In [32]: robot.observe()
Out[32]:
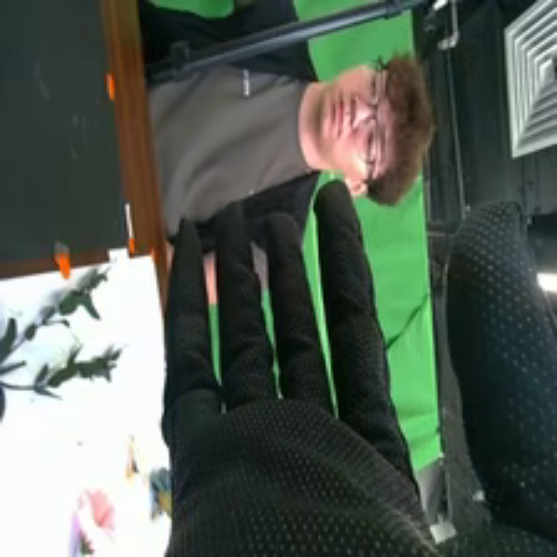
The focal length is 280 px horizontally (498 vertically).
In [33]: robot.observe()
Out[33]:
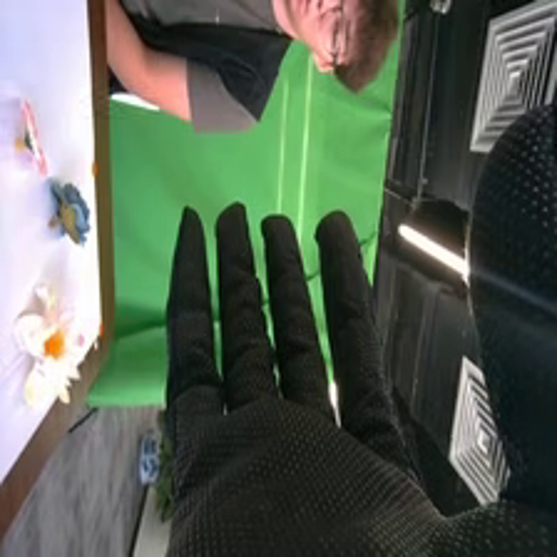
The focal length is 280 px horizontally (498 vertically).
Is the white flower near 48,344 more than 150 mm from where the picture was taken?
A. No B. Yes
B. Yes
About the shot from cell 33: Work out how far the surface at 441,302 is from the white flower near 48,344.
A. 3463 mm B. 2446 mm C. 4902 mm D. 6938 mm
B. 2446 mm
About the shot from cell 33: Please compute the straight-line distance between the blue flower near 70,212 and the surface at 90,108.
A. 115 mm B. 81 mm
A. 115 mm
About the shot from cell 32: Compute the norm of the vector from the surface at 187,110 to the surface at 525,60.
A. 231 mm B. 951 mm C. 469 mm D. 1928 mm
D. 1928 mm
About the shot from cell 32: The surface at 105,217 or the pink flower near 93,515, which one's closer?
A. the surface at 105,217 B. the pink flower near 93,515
B. the pink flower near 93,515
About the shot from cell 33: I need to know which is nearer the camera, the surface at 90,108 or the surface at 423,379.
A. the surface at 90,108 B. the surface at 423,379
A. the surface at 90,108
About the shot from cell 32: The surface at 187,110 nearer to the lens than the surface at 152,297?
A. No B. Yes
A. No
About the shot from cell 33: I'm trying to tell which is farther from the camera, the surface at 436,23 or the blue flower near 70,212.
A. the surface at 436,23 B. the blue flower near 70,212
A. the surface at 436,23
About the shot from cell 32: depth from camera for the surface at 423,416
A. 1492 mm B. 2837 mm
A. 1492 mm
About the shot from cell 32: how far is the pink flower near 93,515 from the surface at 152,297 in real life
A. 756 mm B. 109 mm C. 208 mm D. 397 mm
C. 208 mm
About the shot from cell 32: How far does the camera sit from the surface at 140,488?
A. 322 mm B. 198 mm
A. 322 mm
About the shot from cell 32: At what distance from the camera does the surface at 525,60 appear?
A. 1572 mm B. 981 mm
A. 1572 mm
